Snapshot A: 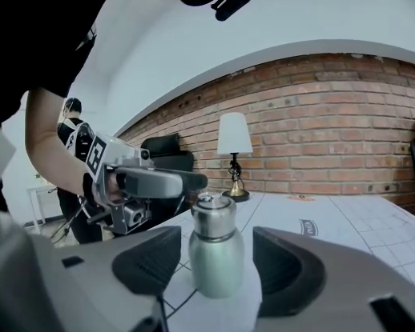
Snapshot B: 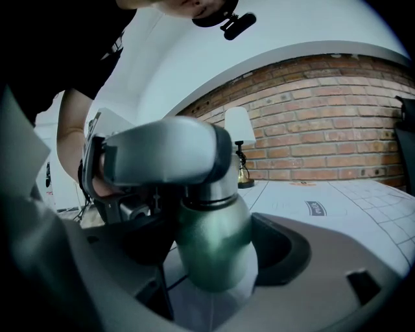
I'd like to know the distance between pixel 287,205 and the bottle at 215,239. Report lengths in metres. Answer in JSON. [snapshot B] {"value_m": 0.266}
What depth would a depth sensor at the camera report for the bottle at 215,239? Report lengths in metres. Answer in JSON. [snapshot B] {"value_m": 0.057}
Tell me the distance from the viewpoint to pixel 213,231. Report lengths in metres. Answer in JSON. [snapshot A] {"value_m": 0.116}
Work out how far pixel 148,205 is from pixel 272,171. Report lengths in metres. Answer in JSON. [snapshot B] {"value_m": 0.559}
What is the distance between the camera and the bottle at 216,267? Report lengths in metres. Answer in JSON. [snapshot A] {"value_m": 0.110}
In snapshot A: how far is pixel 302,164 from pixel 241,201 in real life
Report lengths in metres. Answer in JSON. {"value_m": 0.332}
